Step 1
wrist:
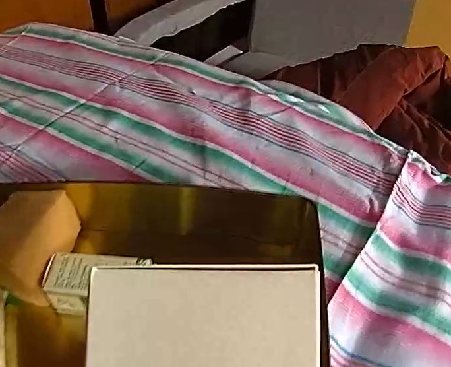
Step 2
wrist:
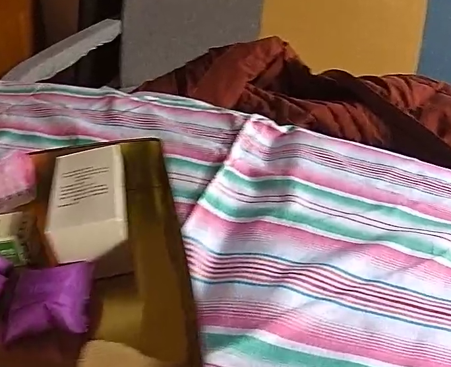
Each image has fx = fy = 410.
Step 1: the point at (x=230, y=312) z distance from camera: 8 cm
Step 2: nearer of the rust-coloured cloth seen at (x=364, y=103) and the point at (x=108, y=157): the point at (x=108, y=157)
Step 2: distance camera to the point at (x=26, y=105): 54 cm
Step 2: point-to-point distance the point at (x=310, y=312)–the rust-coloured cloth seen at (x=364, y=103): 40 cm
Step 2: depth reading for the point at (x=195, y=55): 104 cm
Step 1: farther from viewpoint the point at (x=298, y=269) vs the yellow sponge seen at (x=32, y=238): the yellow sponge seen at (x=32, y=238)
